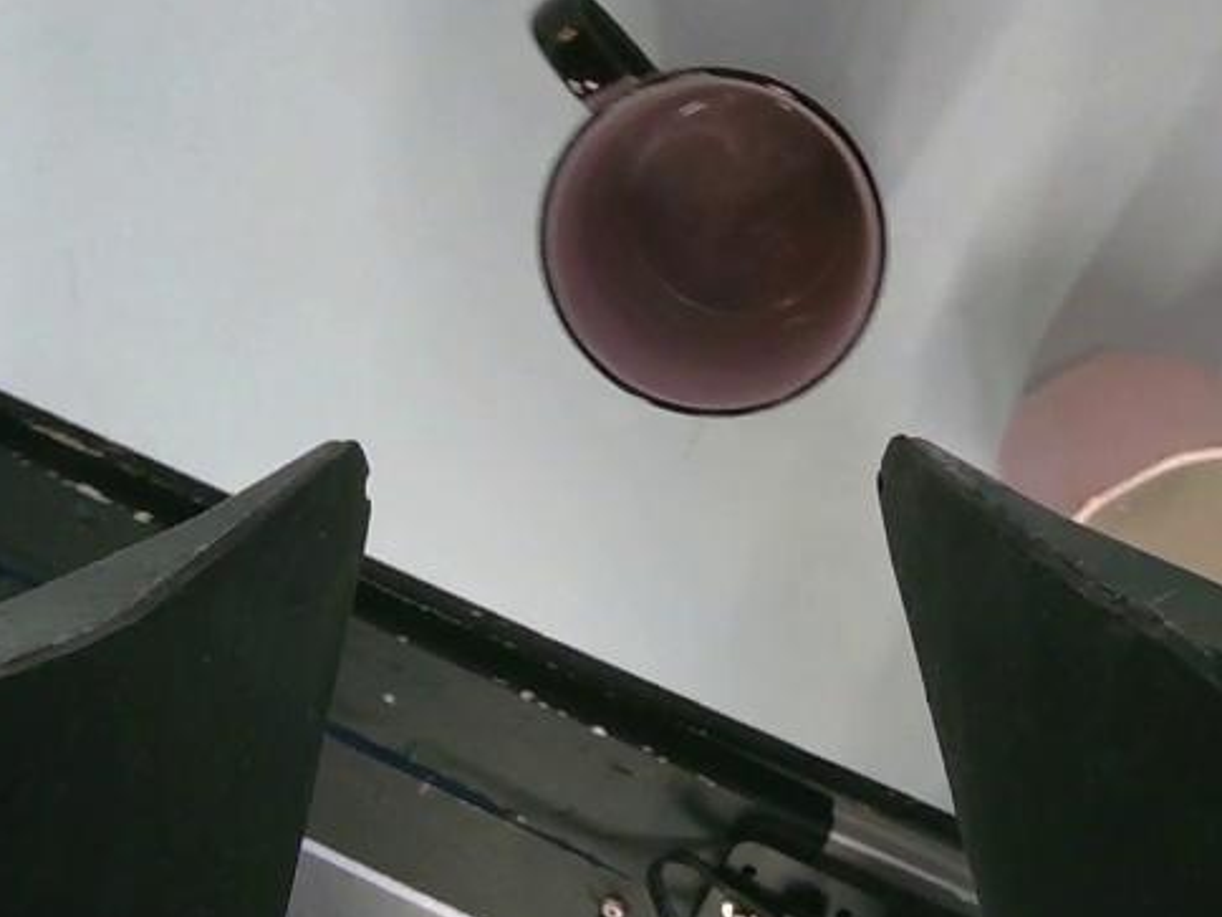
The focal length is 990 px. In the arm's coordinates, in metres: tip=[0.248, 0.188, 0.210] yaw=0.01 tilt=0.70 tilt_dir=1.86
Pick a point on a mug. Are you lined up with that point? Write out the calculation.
Mug: pixel (710, 210)
Where the gripper would land, going straight down: (757, 274)
Offset right in the image ≈ -0.016 m
Offset up in the image ≈ 0.020 m
Image right, in the arm's axes = (cos(yaw), sin(yaw)) = (cos(0.01), sin(0.01)) = (1.000, 0.010)
Image up, in the arm's axes = (-sin(yaw), cos(yaw)) = (-0.010, 1.000)
Move = offset right · image right + offset up · image up = -0.016 · (1.000, 0.010) + 0.020 · (-0.010, 1.000) = (-0.016, 0.020) m
Goal = tip + move = (0.248, 0.188) + (-0.016, 0.020) = (0.232, 0.208) m
Length of the move = √((-0.016)² + 0.020²) = 0.026 m
Lined up (within 0.02 m)? 0.026 ≥ 0.02, so no
